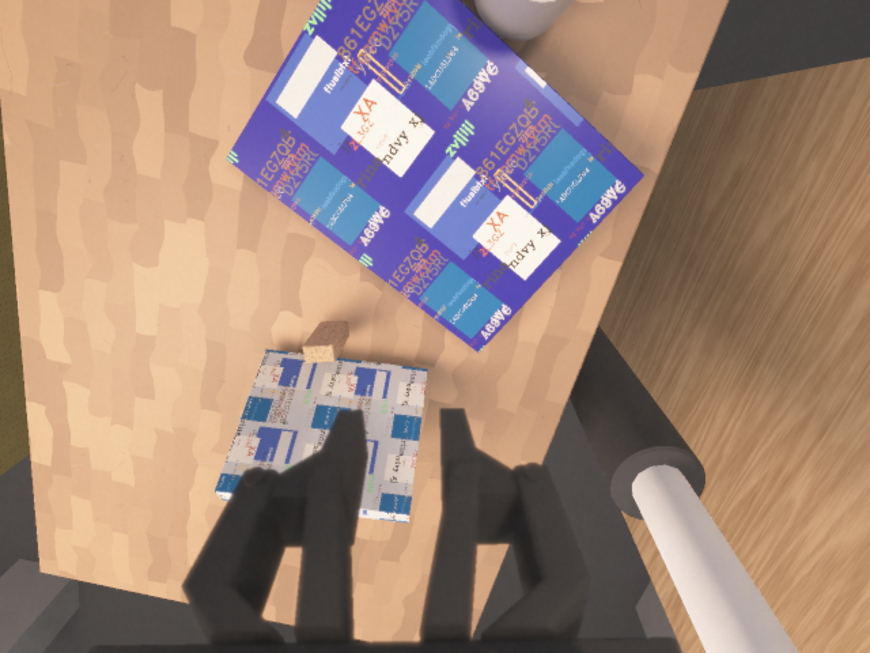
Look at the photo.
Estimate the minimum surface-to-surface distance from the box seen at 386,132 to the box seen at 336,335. 0.061 m
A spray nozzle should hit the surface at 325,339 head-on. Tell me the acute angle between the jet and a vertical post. 89°
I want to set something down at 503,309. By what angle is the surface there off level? 0°
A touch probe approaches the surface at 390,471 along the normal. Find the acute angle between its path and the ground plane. 33°
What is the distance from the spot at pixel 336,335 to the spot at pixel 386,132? 0.165 m
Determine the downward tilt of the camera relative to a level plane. 68°
